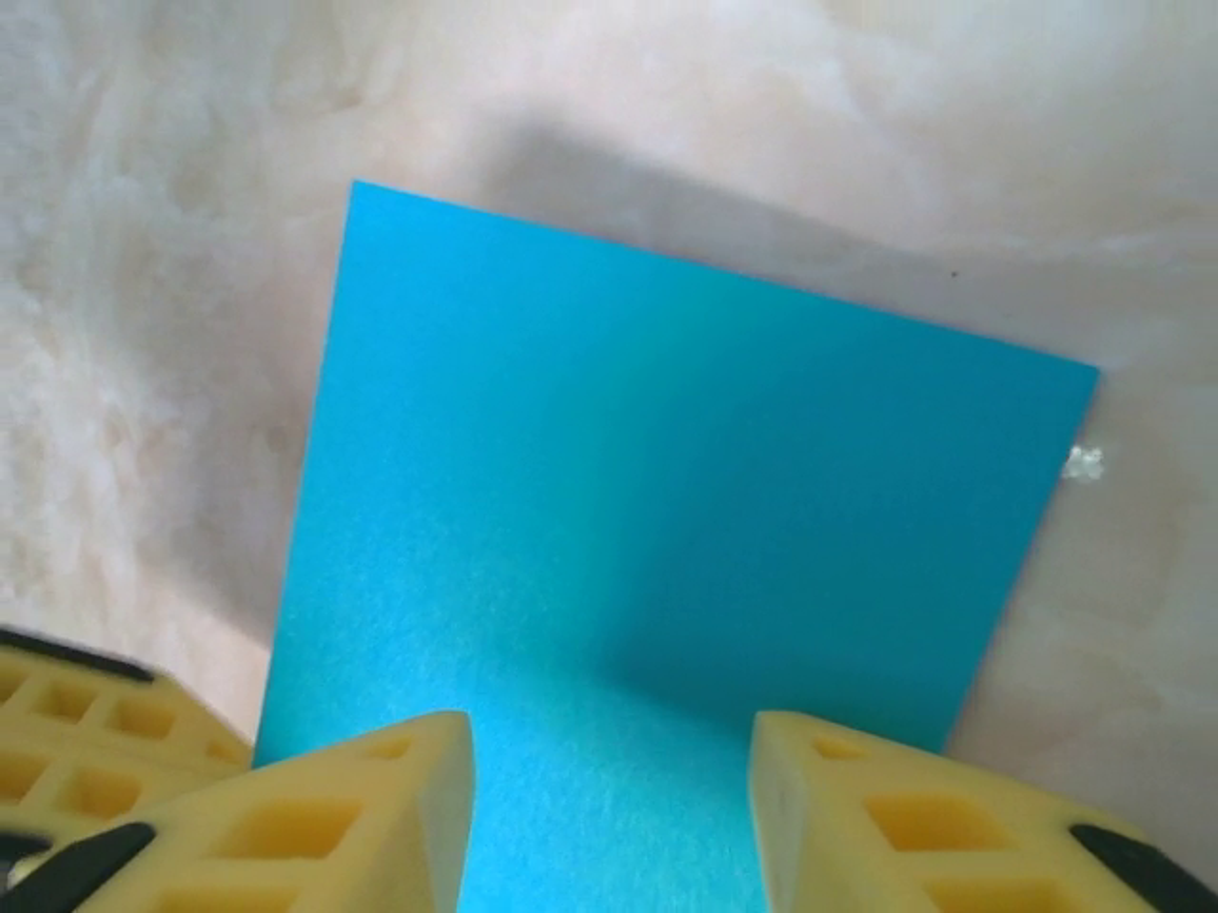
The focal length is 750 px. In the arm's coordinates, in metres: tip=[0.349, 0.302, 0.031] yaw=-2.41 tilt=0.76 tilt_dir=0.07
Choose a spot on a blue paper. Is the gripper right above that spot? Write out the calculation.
Blue paper: pixel (632, 499)
Spot straight below the gripper: (654, 726)
Error right in the picture ≈ -0.002 m
Error up in the picture ≈ 0.031 m
Picture right, in the arm's axes = (cos(yaw), sin(yaw)) = (cos(-2.41), sin(-2.41)) = (-0.744, -0.668)
Picture up, in the arm's axes = (-sin(yaw), cos(yaw)) = (0.668, -0.744)
Move = error right · picture right + error up · picture up = -0.002 · (-0.744, -0.668) + 0.031 · (0.668, -0.744) = (0.022, -0.022) m
Goal = tip + move = (0.349, 0.302) + (0.022, -0.022) = (0.371, 0.280) m
Distance to move = √(0.022² + (-0.022)²) = 0.031 m
Lined up (within 0.02 m)? 0.031 ≥ 0.02, so no
